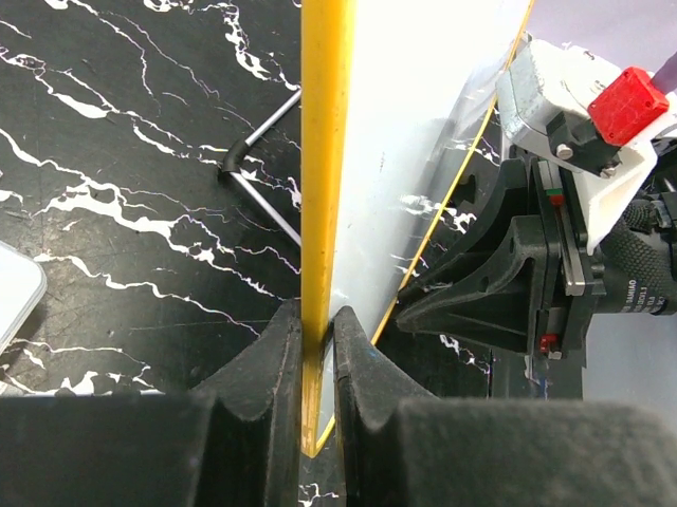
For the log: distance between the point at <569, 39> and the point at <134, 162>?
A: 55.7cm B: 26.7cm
A: 55.7cm
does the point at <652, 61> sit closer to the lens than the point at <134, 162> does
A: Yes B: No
B: No
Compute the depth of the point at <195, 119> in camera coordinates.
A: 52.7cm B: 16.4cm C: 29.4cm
C: 29.4cm
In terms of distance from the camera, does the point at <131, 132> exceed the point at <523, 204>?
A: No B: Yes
B: Yes
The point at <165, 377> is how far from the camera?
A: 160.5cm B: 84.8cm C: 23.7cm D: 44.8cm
C: 23.7cm
